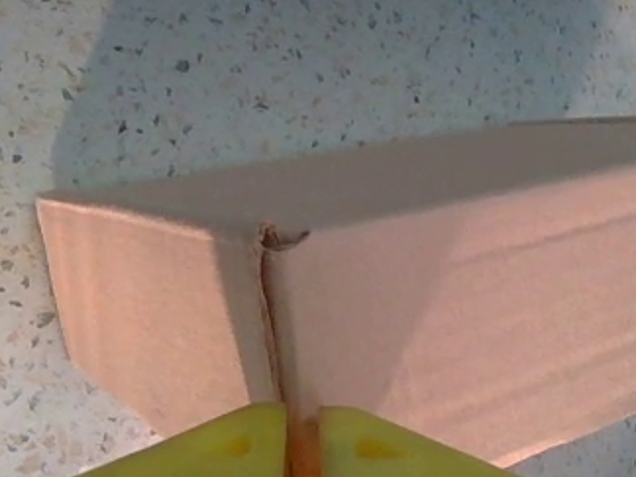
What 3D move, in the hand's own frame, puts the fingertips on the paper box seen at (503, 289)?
2.9 centimetres to the right, 0.7 centimetres up and 2.4 centimetres forward, relative to the hand.
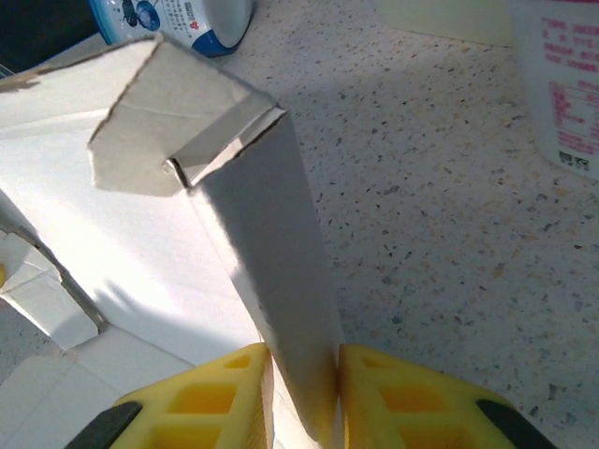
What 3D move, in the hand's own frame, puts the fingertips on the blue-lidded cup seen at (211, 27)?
6.8 centimetres to the left, 8.6 centimetres up and 23.5 centimetres forward, relative to the hand.
